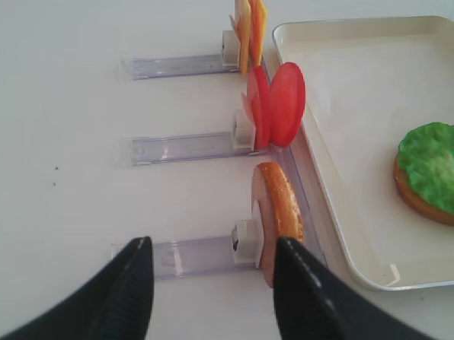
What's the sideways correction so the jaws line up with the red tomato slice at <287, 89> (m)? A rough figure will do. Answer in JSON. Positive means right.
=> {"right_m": 0.07}
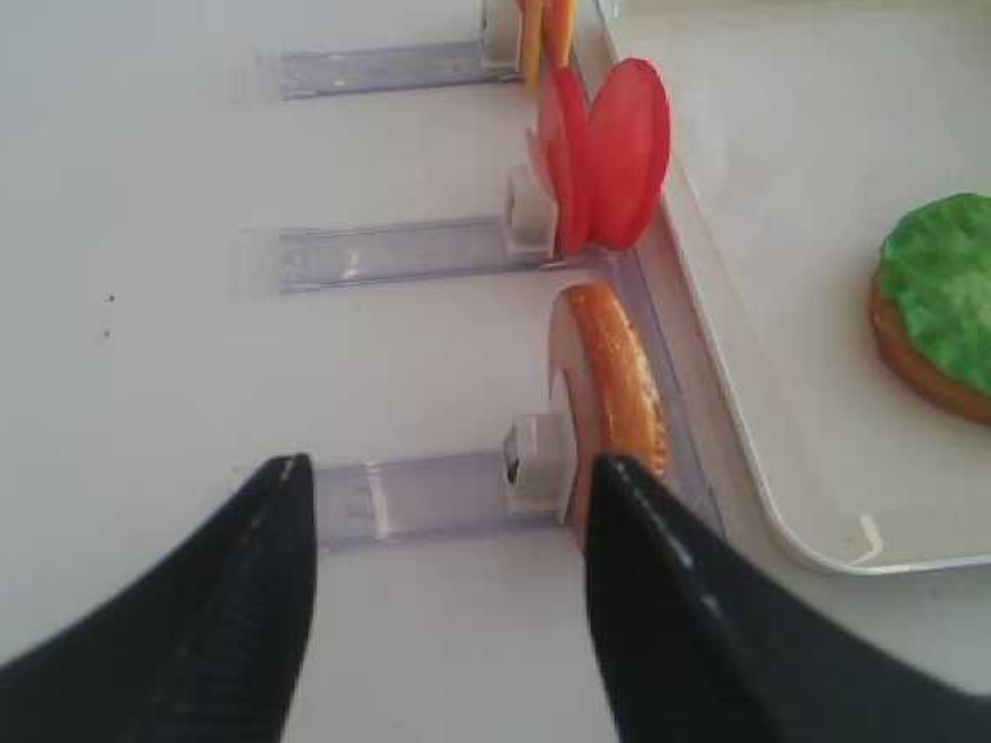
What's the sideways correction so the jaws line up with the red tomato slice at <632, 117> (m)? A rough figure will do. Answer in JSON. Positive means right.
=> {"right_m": 0.08}
